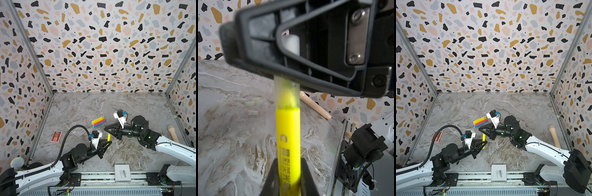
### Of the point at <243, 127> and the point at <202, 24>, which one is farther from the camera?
The point at <202, 24>

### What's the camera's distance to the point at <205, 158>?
Roughly 22.8 centimetres

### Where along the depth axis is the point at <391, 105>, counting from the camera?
Roughly 58.1 centimetres

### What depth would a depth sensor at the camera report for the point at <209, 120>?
Roughly 30.0 centimetres

